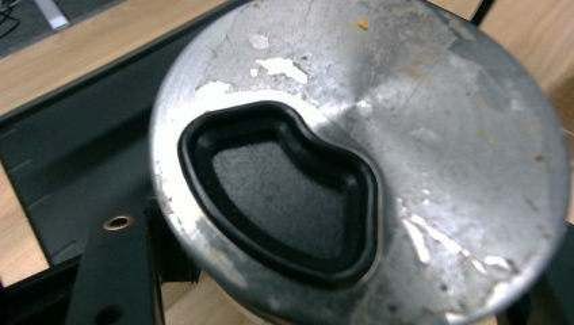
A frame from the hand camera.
Q: Is the spot at x=126, y=286 less than 9 centimetres away from where the picture was taken?
A: Yes
